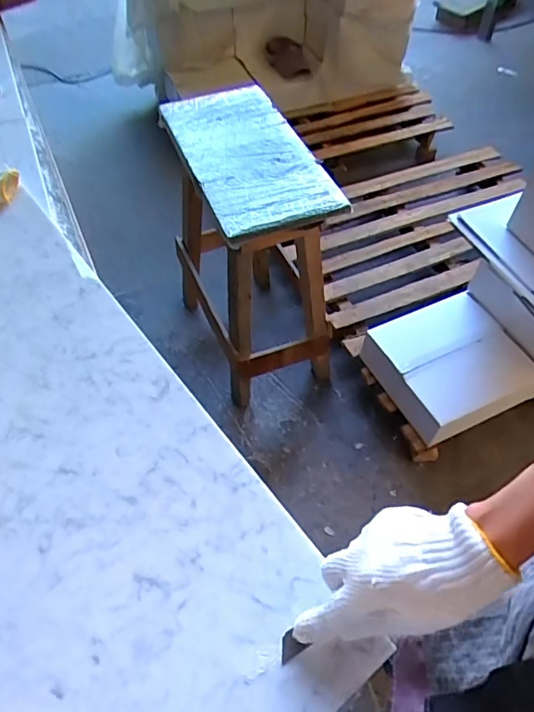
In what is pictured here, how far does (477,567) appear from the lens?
1.084 ft

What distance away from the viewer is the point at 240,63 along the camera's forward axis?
2.185 metres

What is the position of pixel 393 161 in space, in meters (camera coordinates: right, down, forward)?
(0.442, -0.681, 1.760)

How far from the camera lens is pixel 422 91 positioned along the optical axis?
189.0 cm

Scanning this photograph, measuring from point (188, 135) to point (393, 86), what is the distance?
1.110 metres

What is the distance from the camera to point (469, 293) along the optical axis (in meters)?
1.304

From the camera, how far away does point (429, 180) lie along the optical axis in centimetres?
164.7

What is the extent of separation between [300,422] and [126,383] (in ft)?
2.993

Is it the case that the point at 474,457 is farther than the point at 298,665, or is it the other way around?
the point at 474,457

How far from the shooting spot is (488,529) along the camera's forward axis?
34.0 cm

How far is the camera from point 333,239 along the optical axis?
157.5cm

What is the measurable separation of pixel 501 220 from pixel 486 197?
1.871 ft

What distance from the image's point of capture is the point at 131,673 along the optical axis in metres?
0.376

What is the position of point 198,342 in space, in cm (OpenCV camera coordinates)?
(-21.0, -4.2, 153.7)

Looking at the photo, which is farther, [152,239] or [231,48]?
[231,48]

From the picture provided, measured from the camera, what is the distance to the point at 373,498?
4.112ft

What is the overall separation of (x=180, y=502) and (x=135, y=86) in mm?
2465

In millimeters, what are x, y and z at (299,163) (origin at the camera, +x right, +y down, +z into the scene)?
(67, -391, 1019)

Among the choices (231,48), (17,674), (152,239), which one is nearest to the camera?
(17,674)

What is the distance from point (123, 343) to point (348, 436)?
915 mm

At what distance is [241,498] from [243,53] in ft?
7.249

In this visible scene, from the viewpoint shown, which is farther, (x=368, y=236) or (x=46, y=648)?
(x=368, y=236)

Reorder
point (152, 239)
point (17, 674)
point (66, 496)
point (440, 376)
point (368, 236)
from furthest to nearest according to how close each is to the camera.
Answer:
point (152, 239)
point (368, 236)
point (440, 376)
point (66, 496)
point (17, 674)
